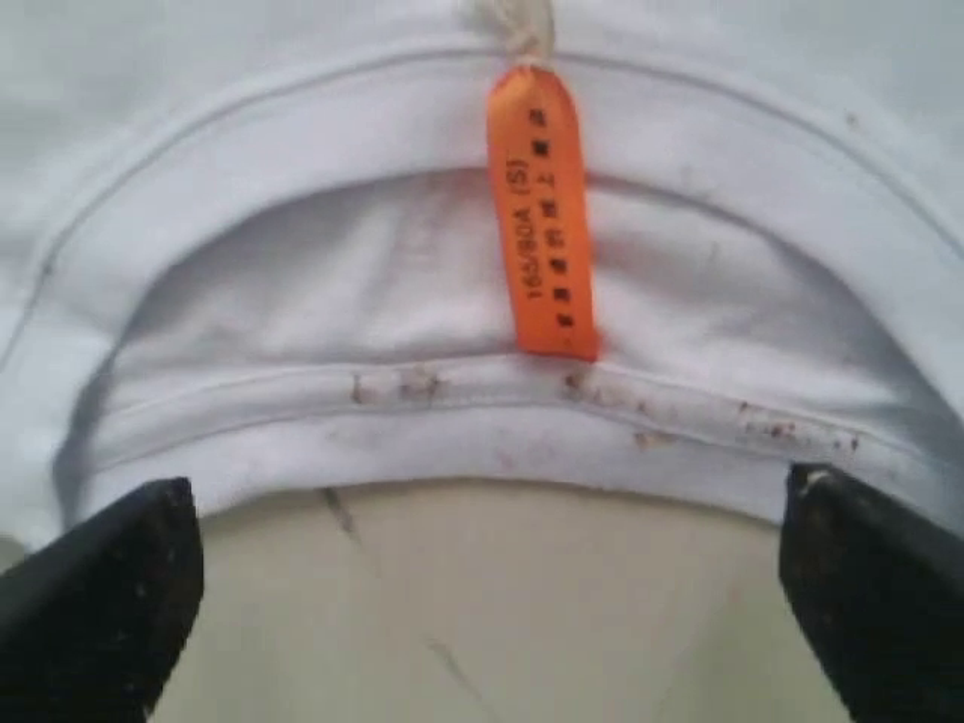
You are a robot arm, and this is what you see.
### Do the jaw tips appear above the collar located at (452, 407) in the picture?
no

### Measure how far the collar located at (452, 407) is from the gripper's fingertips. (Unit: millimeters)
28 mm

